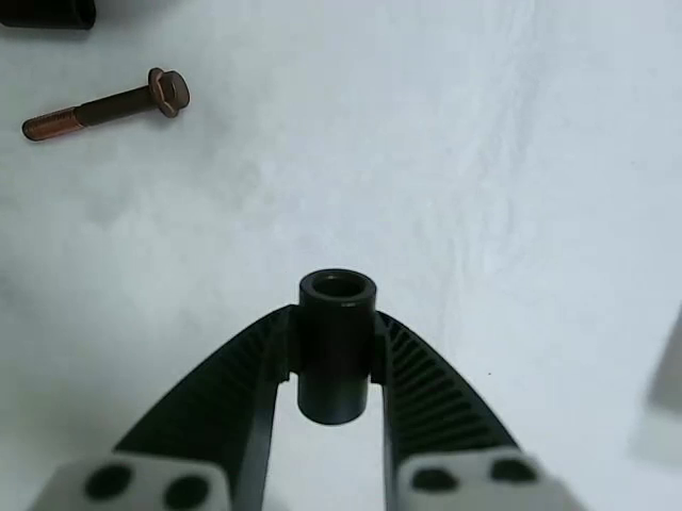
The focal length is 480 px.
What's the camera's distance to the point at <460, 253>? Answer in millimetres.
231 millimetres.
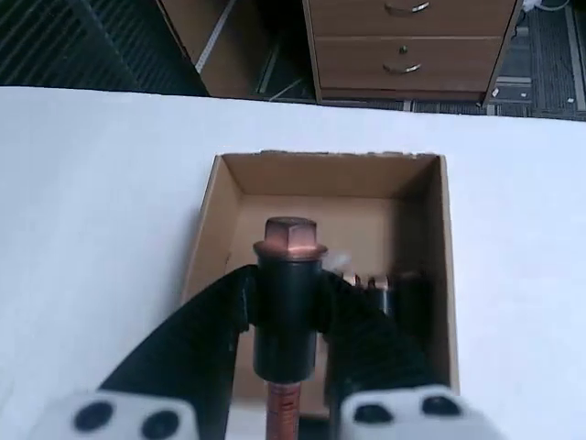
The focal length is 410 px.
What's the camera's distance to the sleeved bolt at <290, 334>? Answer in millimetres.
129 millimetres.
